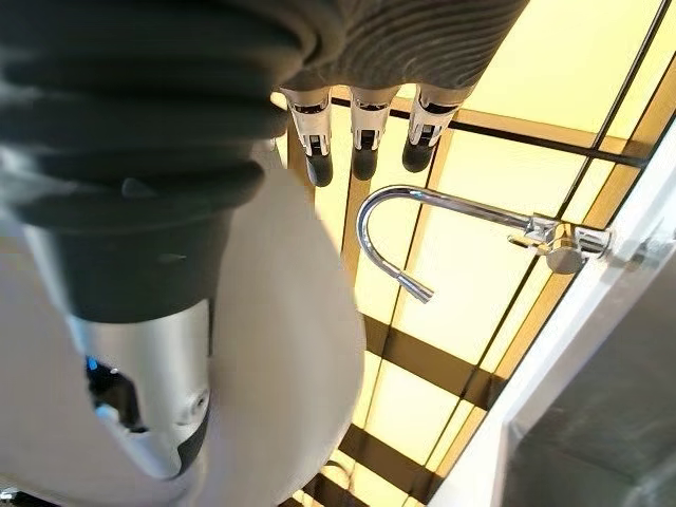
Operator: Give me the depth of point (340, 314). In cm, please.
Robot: 12.8 cm
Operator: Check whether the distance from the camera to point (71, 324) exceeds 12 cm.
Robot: No
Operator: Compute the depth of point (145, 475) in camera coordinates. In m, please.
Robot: 0.134 m
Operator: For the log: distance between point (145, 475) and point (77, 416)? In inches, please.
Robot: 1.4 in
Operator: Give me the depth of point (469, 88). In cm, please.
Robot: 9.4 cm
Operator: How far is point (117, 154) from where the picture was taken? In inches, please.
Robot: 2.0 in
